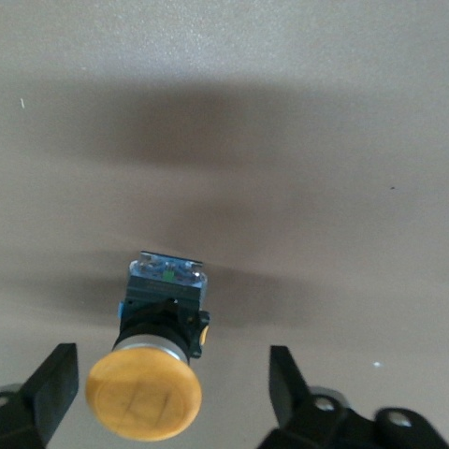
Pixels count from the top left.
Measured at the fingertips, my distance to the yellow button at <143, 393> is 0.05 m.
